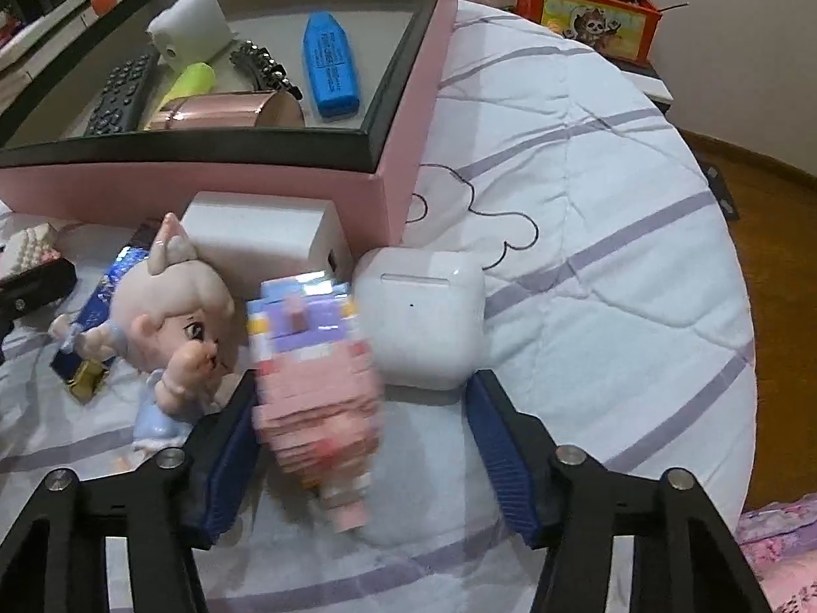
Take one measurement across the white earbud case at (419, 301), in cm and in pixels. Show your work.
Real size ≈ 4.3 cm
Edge pixels: (419, 249), (419, 389)
Size in pixels = 389 − 249 = 140 px
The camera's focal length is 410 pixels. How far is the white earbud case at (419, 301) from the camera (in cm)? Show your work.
Distance from the camera = focal length × real size / size in pixels = 410 × 4.3 / 140 = 12.6 cm
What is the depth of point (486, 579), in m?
0.087
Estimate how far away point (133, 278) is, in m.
0.105
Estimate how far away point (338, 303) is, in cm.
9.3
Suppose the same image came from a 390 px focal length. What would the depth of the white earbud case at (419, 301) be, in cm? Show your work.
Distance from the camera = focal length × real size / size in pixels = 390 × 4.3 / 140 = 12.0 cm
